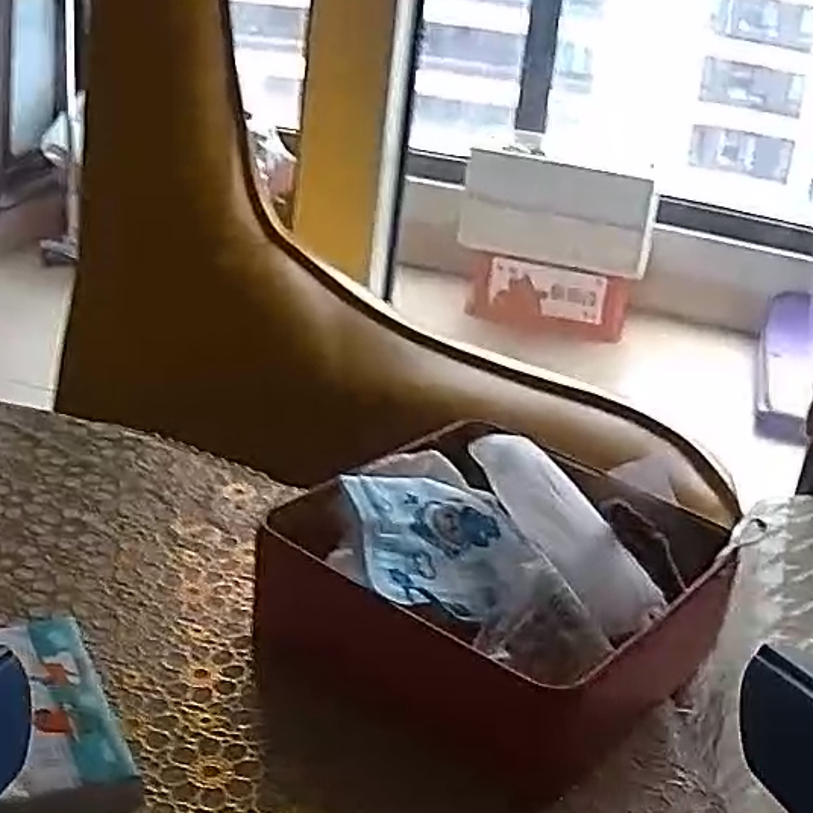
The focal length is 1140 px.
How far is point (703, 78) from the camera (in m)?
2.456
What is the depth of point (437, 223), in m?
2.616
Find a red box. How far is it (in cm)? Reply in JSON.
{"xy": [521, 295], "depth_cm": 243.8}
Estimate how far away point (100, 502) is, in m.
0.641
